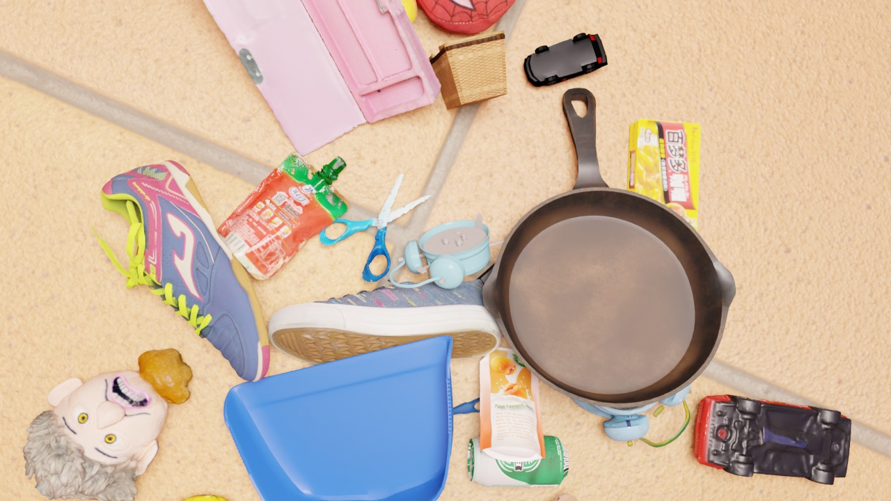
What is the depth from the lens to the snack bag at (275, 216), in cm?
67.3
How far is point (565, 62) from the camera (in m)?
0.698
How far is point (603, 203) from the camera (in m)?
0.652
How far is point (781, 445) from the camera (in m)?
0.678
